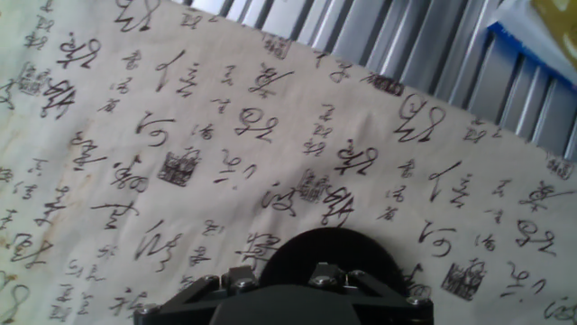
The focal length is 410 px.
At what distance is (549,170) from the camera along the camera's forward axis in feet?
1.35

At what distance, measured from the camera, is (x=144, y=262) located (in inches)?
15.50

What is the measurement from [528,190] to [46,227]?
478mm

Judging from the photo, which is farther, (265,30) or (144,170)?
(265,30)

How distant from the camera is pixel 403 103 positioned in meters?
0.41

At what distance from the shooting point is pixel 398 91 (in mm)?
408

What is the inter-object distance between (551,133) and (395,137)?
178 millimetres

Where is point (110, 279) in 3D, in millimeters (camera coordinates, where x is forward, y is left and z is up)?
(390, 172, -115)

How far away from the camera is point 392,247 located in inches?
15.80

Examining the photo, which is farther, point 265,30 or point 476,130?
point 265,30

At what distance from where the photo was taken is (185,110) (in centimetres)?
41.3

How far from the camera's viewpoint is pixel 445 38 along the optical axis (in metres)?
0.45

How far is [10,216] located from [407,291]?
0.39 meters

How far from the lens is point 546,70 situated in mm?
445

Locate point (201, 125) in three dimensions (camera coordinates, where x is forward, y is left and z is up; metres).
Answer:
(0.412, 0.091, 0.034)

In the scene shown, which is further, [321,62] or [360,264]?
[321,62]

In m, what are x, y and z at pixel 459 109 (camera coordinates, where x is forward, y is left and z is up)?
(0.411, -0.169, 0.049)

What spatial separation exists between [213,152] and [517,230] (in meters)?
0.32

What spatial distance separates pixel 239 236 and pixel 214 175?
0.213 ft

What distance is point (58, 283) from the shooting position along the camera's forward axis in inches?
15.26

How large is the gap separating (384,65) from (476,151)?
0.13 m
